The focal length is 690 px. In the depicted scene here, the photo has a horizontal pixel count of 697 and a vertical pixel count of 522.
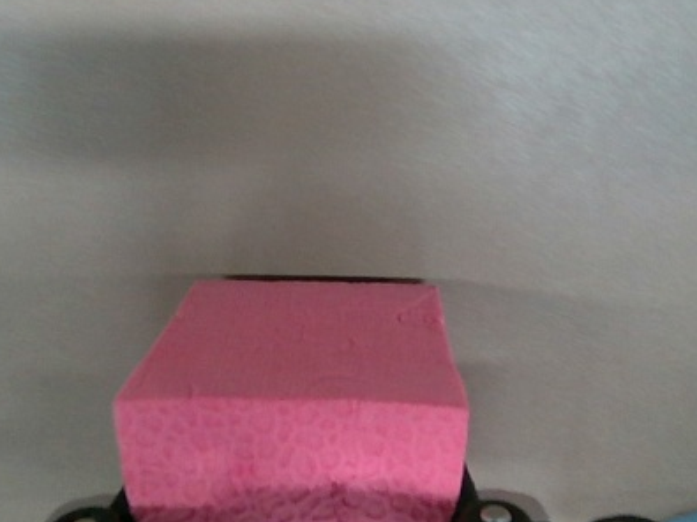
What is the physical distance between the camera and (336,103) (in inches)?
6.35

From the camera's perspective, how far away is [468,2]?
15.5 centimetres

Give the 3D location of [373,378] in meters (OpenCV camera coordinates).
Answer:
(0.004, 0.020, 0.118)

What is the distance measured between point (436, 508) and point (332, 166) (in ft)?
0.27

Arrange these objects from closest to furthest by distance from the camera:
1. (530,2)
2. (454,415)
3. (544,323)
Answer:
(454,415) → (530,2) → (544,323)

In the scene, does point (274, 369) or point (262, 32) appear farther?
point (262, 32)

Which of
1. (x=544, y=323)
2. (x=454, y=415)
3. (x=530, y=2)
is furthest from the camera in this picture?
(x=544, y=323)

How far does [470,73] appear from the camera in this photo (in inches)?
6.26

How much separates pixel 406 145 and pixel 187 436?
0.282 ft

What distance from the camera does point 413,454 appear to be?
0.11 meters

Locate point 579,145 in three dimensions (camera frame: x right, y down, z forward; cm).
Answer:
(5.6, -2.8, 16.3)

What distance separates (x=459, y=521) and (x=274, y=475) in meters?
0.03

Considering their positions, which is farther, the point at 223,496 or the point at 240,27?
the point at 240,27

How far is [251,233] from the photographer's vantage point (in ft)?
0.56

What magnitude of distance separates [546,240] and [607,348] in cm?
3.3

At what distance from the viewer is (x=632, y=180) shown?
0.17 metres

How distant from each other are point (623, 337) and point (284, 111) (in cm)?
10.3

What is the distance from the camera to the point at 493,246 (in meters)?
0.17

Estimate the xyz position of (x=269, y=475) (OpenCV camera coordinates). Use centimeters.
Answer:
(-1.3, 3.5, 11.4)

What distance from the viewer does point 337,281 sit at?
174 mm

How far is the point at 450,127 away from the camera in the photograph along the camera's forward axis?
0.533 feet

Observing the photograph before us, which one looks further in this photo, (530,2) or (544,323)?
(544,323)

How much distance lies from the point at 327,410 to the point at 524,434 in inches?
3.59
